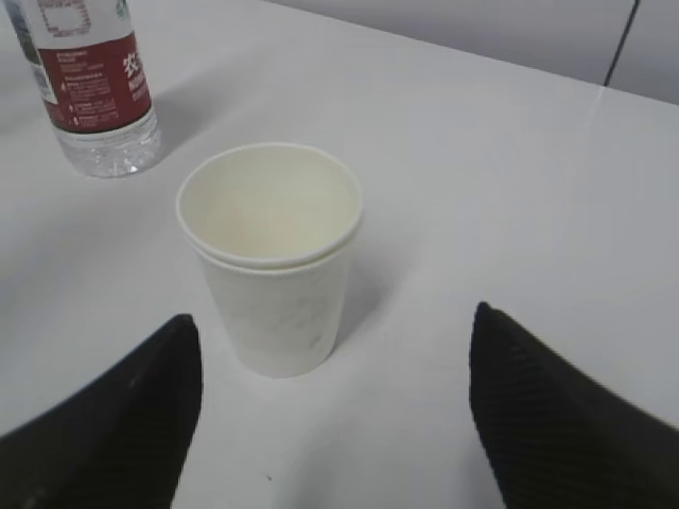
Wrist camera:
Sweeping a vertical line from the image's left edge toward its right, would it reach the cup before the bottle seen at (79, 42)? no
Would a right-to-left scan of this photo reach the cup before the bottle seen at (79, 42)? yes
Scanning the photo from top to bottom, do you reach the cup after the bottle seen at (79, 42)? yes
